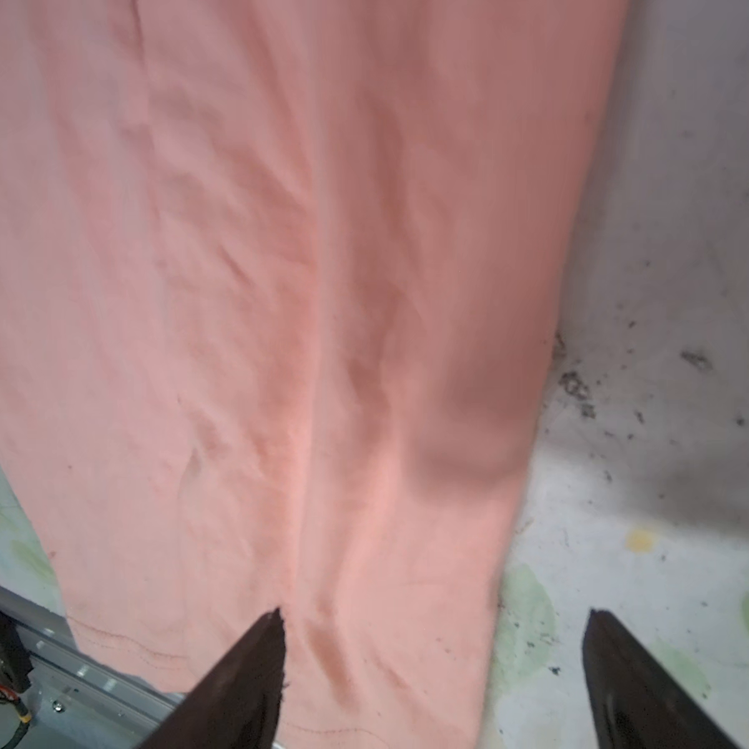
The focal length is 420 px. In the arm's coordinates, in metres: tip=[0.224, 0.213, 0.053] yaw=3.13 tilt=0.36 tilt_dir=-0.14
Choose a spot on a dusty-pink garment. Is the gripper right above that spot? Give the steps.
Dusty-pink garment: at (224, 220)
Spot straight below the gripper: (479, 510)
Error right in the picture ≈ -0.077 m
Error up in the picture ≈ 0.077 m
Picture right, in the arm's axes = (cos(yaw), sin(yaw)) = (cos(3.13), sin(3.13)) = (-1.000, 0.012)
Picture up, in the arm's axes = (-sin(yaw), cos(yaw)) = (-0.012, -1.000)
Move = error right * picture right + error up * picture up = -0.077 * (-1.000, 0.012) + 0.077 * (-0.012, -1.000) = (0.076, -0.078) m
New position = tip + move = (0.224, 0.213) + (0.076, -0.078) = (0.300, 0.135) m
Distance to move = sqrt(0.076^2 + (-0.078)^2) = 0.109 m
Lined up (within 0.02 m)? 0.109 >= 0.02, so no
